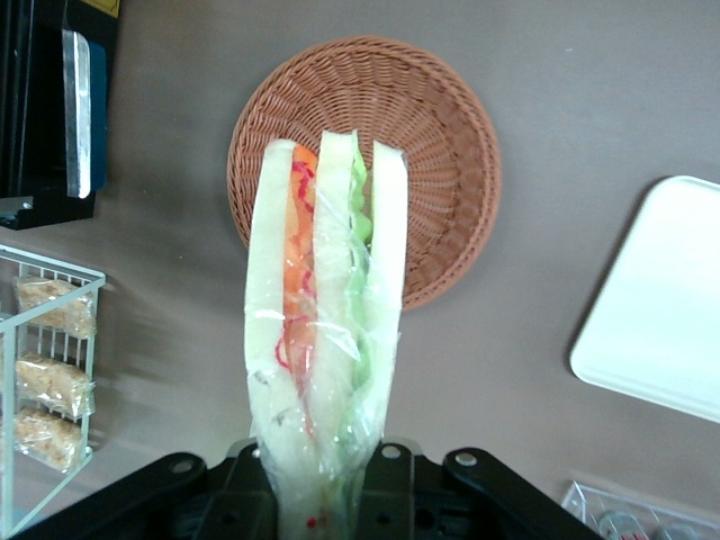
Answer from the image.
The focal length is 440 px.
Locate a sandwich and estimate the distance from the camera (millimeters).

(324, 336), 113 mm

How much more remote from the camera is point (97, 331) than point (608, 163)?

Point (97, 331) sits 133 mm further back.

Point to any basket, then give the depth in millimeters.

(440, 146), 482 mm

